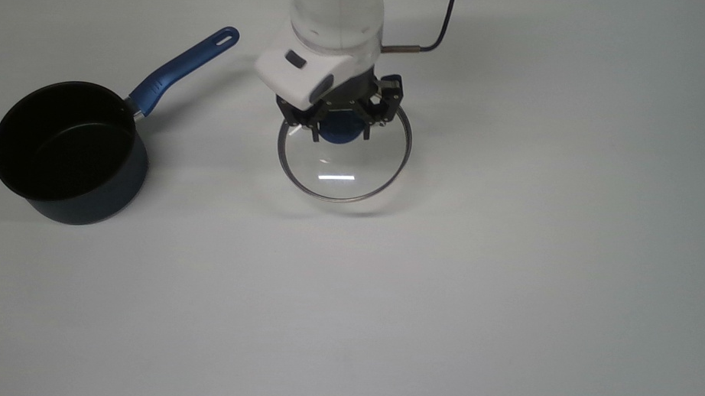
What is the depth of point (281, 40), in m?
0.629
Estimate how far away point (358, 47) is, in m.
0.616
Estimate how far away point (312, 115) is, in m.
0.764
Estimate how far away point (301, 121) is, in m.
0.787
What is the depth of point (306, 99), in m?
0.621
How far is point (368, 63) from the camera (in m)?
0.649
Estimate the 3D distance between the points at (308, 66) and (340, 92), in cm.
7.1
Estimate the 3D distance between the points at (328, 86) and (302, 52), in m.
0.040
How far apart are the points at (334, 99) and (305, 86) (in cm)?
8.1
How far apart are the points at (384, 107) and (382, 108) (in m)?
0.003
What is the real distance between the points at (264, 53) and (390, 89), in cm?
16.6
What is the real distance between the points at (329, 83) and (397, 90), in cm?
12.7
